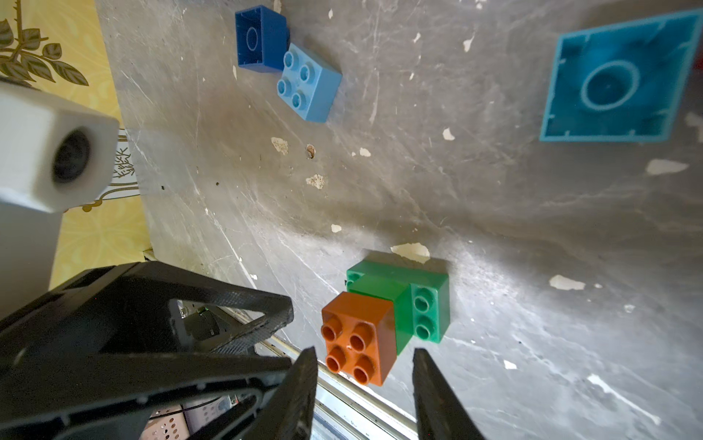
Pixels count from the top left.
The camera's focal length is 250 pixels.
How far does the blue brick at (621,69) sit to either side of the jaws? Report lengths in mm.
Answer:
83 to the right
Figure out the distance from the fingertips to the orange-brown brick at (357,329). Report lengths in mm.
Answer:
18
how far do the fingers have to go forward to get to the blue brick at (621,69)
Report lengths in mm.
Answer:
29
